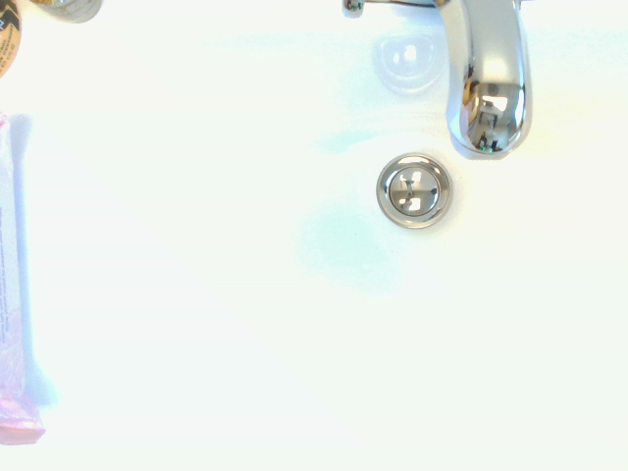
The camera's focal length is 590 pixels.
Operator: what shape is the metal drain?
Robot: round
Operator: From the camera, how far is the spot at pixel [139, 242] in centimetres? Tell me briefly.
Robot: Seen from the camera, the spot at pixel [139, 242] lies at a depth of 49.3cm.
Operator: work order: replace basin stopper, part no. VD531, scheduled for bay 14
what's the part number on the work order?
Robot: VD531
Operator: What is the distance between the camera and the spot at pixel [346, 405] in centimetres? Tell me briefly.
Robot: The depth of the spot at pixel [346, 405] is 47.4cm.
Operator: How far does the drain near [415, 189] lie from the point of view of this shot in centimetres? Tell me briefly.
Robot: Looking through the camera, the drain near [415, 189] is about 47.8cm away.
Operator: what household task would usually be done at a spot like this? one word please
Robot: washing
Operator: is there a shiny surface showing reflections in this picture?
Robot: yes, the chrome faucet has reflections on it.
